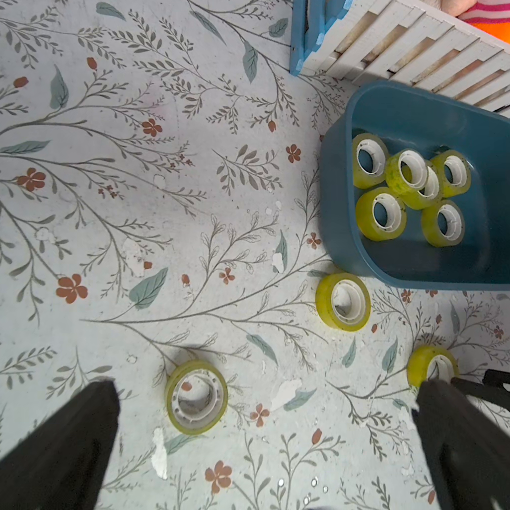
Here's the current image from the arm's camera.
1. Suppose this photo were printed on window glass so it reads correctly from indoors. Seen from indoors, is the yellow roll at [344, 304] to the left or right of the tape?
right
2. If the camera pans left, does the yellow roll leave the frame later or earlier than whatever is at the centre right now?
earlier
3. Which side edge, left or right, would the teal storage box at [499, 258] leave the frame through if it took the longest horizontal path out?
left
